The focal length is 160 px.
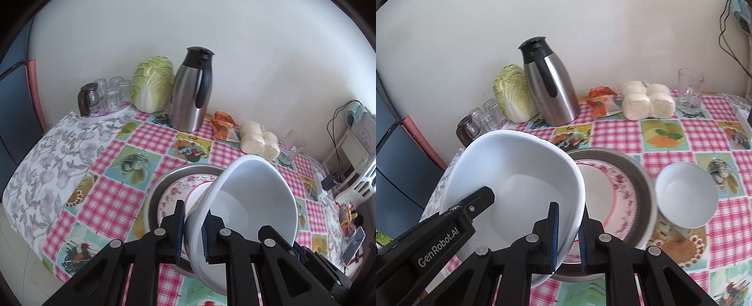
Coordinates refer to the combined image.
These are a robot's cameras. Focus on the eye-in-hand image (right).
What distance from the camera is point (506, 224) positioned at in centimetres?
14.7

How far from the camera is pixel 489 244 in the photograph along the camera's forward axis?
12.6 cm

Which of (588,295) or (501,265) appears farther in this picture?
(588,295)

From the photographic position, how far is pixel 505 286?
42 mm

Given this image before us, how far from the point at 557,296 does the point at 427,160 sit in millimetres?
1548

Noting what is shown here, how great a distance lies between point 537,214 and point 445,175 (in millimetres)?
640

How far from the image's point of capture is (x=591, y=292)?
17.5 cm

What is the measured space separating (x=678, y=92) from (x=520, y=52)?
1.863 ft

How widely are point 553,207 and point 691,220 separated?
0.721 ft

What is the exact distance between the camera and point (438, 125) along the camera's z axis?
95.8 cm

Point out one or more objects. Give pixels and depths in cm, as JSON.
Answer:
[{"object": "big white bowl", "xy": [513, 184], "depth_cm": 16.1}, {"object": "metal tray", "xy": [643, 195], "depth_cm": 20.9}, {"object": "flowered plate", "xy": [621, 190], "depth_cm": 23.8}, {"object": "small white bowl", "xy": [687, 195], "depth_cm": 20.7}]

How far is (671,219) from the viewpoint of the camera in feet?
0.630

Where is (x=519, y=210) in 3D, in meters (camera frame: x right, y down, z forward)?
(-0.045, 0.058, 0.153)

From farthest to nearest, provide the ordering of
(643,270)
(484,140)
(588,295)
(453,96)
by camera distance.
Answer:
(453,96) > (588,295) > (484,140) > (643,270)

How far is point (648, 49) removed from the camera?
418mm

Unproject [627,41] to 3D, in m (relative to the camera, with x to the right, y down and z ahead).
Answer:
(0.211, -0.381, 0.422)

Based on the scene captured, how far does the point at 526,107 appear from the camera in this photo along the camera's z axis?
0.529 m

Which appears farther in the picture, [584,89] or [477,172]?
[584,89]
